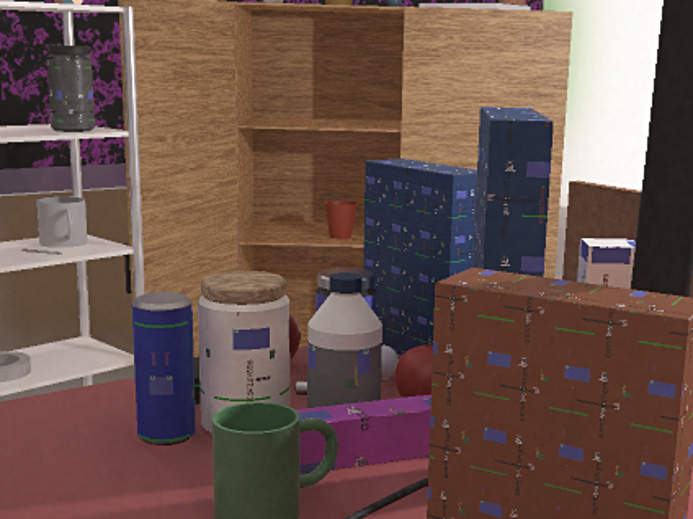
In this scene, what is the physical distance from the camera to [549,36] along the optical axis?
7.603 ft

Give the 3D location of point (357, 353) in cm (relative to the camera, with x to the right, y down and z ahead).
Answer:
(1.0, 8.6, 91.0)

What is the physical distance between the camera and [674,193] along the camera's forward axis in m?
0.659

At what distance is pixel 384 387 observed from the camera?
1.080 meters

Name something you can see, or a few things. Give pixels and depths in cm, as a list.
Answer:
- jar (242, 341): 90.4 cm
- box (368, 433): 86.9 cm
- mug (262, 465): 74.0 cm

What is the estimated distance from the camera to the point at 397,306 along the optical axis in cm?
118.9

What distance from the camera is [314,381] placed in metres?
0.928

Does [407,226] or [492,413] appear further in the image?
[407,226]

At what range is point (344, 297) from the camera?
3.015ft

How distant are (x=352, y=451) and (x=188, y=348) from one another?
17.6cm

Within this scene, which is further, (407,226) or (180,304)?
(407,226)

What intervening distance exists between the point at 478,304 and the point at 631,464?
0.136m

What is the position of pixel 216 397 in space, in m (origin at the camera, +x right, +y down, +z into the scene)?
(-0.120, 0.127, 0.921)

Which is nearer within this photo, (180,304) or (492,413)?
(492,413)

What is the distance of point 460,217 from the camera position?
1.104m

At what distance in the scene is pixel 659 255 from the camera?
26.29 inches

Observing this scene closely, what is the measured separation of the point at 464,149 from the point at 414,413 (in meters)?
1.563

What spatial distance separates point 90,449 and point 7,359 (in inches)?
41.40
